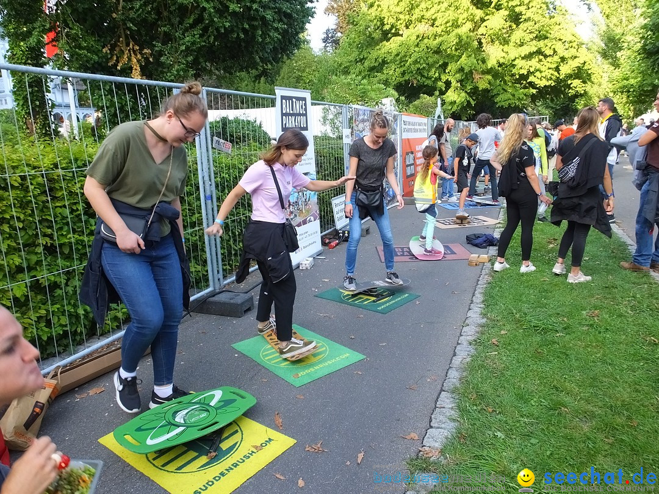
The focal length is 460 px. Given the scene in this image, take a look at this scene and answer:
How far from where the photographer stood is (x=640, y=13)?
1886 cm

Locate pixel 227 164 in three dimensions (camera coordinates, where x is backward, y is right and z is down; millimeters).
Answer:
(-5781, -1276, -1033)

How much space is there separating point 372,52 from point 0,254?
2918 cm

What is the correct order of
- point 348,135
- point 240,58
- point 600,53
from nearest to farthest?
point 348,135
point 240,58
point 600,53

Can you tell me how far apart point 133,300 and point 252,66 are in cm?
1579

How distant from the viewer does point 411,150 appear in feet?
44.3

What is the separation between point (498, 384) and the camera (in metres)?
3.43

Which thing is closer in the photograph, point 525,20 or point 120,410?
point 120,410

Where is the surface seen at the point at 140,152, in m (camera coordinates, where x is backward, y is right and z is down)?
(-2.71, -1.11, -0.55)

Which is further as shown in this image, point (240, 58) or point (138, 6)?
point (240, 58)

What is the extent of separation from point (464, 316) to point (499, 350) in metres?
0.90

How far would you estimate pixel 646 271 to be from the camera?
5922 mm

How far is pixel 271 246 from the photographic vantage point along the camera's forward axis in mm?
3691

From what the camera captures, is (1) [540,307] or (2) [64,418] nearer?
(2) [64,418]

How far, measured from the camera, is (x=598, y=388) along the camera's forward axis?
332cm

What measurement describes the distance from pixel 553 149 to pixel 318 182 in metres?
11.9

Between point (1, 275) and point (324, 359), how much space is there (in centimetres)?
258

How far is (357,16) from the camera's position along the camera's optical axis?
3038 centimetres

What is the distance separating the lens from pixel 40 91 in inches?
185

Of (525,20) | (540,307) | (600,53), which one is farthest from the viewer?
(600,53)

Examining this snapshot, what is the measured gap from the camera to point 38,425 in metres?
3.01

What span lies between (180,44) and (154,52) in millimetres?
1138

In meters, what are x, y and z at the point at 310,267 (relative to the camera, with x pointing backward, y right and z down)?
(-6.91, -0.29, 0.31)
